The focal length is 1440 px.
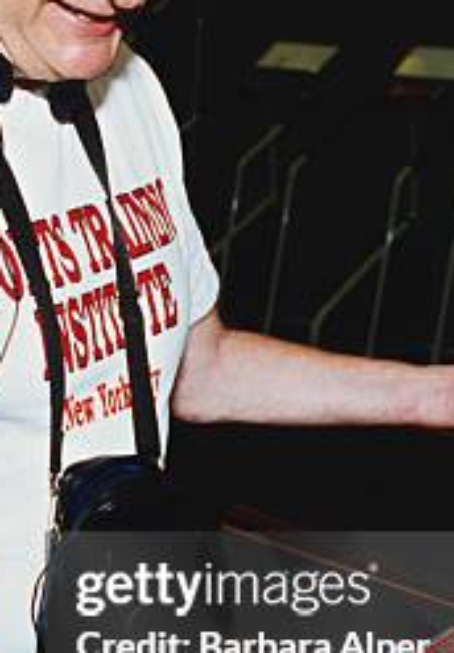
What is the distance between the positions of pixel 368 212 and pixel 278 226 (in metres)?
0.55

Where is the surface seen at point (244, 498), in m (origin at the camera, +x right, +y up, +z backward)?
(0.05, -0.50, -4.21)

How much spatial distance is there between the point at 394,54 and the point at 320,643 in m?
5.58

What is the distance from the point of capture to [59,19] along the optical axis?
4.40 ft

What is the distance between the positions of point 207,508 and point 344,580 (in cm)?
30

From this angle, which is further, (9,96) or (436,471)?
(436,471)

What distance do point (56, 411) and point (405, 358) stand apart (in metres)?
4.99

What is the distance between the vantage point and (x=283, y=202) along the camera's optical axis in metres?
7.26

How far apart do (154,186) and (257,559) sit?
0.55m

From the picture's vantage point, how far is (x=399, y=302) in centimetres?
656

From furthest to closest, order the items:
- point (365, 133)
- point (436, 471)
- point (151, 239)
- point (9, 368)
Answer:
point (365, 133) > point (436, 471) > point (151, 239) > point (9, 368)

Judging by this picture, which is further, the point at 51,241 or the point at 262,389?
the point at 262,389

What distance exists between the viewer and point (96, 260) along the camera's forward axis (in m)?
1.45

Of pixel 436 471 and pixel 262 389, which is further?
pixel 436 471

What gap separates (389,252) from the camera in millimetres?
6611

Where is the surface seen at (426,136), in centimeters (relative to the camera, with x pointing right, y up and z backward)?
(89, 85, -650)

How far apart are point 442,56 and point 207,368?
5.13m

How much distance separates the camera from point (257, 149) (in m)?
7.04

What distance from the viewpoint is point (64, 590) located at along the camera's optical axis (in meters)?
1.37

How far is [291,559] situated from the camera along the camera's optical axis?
1.89 metres

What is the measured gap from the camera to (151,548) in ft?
4.57

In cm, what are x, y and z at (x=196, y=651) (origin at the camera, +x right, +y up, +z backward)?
(-4, -38, -167)

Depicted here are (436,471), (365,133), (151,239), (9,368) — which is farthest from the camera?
(365,133)
